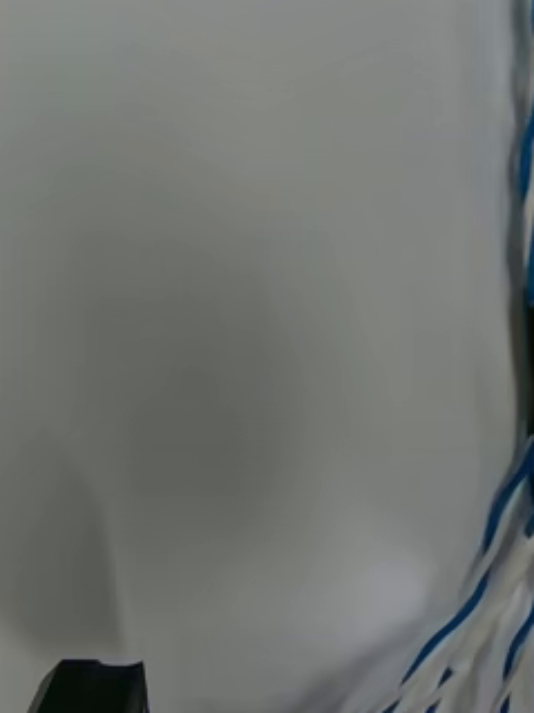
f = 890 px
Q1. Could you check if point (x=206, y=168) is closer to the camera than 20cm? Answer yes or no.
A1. yes

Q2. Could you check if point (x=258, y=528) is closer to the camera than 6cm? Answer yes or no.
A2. no

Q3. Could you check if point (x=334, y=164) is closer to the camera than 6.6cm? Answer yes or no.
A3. no

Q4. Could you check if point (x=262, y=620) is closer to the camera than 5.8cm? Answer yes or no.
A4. no

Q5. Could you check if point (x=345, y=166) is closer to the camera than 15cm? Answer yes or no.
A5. yes

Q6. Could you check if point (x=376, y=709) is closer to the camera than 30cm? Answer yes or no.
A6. yes

